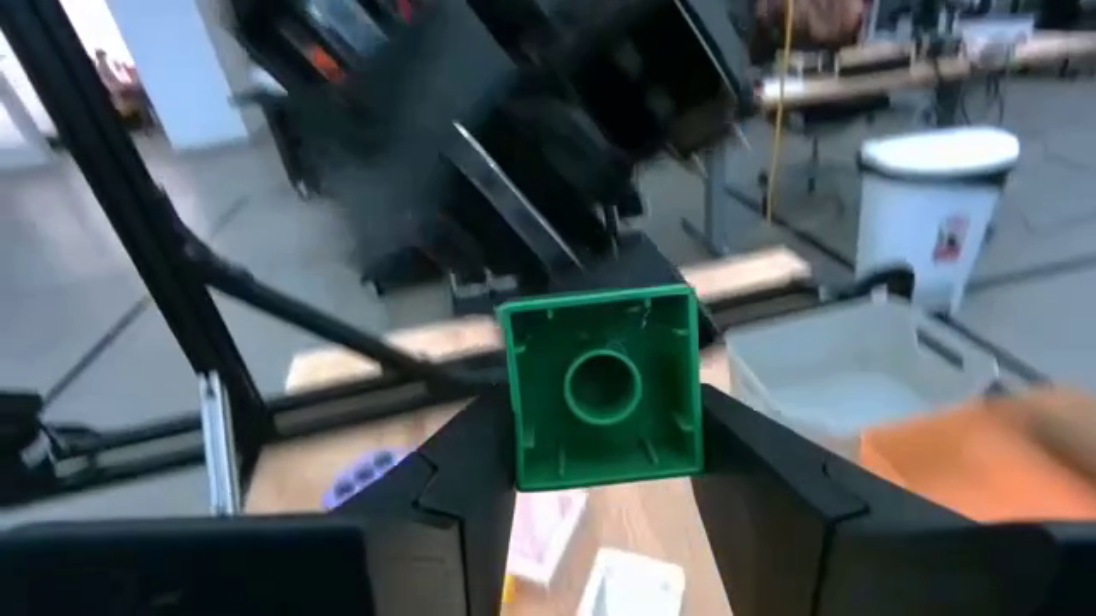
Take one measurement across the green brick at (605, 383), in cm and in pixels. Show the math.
Actual size ≈ 3.3 cm
Edges: (595, 292), (616, 482)
Size in pixels = √((616 - 595)² + (482 - 292)²) = 191 px
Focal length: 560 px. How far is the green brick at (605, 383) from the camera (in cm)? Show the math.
Distance = focal length × actual size / size in pixels = 560 × 3.3 / 191 = 9.7 cm
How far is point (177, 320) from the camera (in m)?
0.521
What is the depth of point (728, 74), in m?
0.170
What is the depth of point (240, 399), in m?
0.578
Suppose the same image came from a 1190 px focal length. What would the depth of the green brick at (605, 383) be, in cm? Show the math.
Distance = focal length × actual size / size in pixels = 1190 × 3.3 / 191 = 20.6 cm
